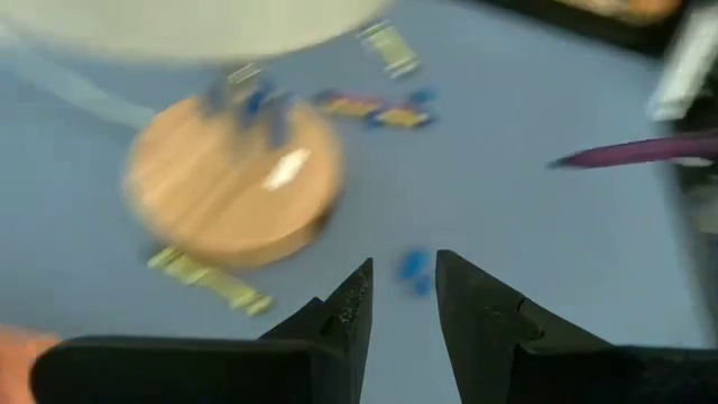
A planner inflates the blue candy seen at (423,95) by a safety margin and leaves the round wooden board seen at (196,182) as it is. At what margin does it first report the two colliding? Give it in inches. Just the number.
4.2
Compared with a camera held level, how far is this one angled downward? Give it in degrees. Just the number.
57
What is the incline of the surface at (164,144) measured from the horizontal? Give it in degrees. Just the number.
2
